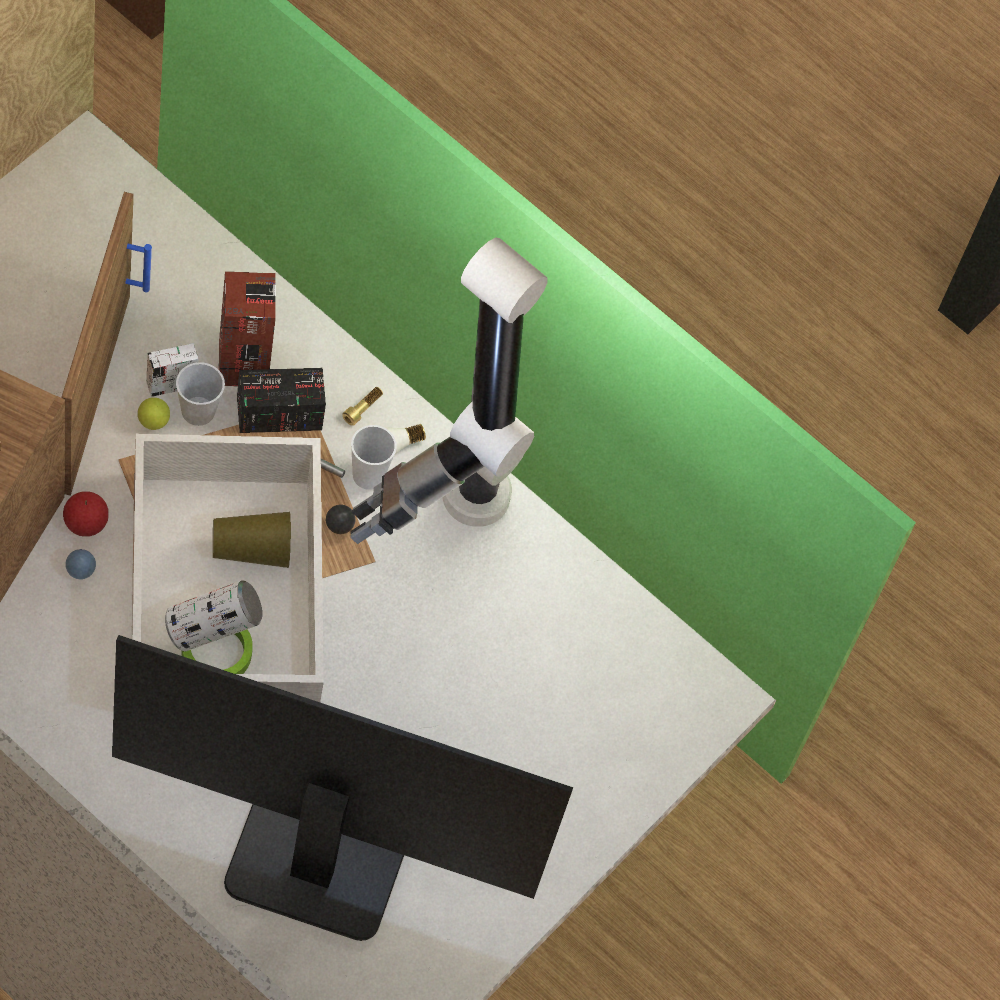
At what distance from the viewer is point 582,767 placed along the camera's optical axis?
4630 mm

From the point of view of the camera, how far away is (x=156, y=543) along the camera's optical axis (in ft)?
15.445

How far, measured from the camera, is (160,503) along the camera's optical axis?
473.8 centimetres

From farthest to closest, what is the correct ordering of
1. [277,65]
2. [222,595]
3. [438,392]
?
[438,392] → [277,65] → [222,595]

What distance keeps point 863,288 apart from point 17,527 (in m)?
1.837

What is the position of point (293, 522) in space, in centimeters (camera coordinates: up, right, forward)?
(-3.2, -29.7, 474.9)

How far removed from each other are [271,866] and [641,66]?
2.009 metres

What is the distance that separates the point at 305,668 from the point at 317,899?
34.7cm

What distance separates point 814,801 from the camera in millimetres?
5309

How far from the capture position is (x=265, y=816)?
4.529m

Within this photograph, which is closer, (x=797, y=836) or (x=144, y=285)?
(x=144, y=285)

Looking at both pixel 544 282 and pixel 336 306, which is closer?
pixel 544 282

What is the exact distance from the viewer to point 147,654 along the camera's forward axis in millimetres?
4084

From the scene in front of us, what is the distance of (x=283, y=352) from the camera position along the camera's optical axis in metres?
4.883

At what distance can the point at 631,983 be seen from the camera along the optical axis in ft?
16.827

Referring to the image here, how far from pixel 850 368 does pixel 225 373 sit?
4.392 feet

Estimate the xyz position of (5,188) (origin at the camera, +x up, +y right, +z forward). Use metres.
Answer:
(0.467, -0.742, 4.957)

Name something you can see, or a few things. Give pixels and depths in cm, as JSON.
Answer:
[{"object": "cup", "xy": [199, 392], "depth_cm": 481.8}]
